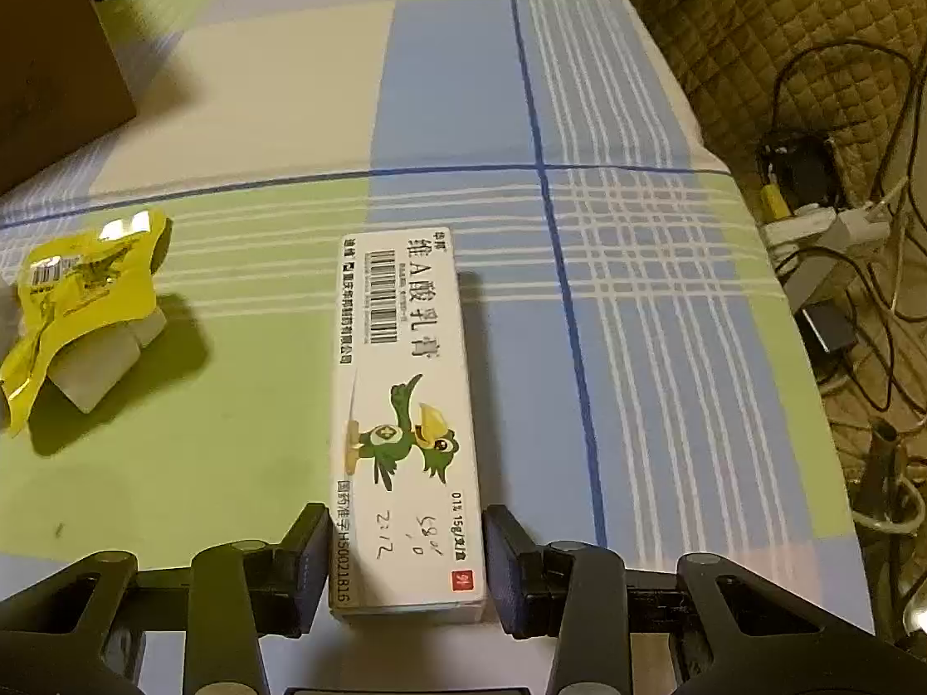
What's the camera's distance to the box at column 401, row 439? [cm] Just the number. 14.6
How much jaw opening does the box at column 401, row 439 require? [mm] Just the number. 33
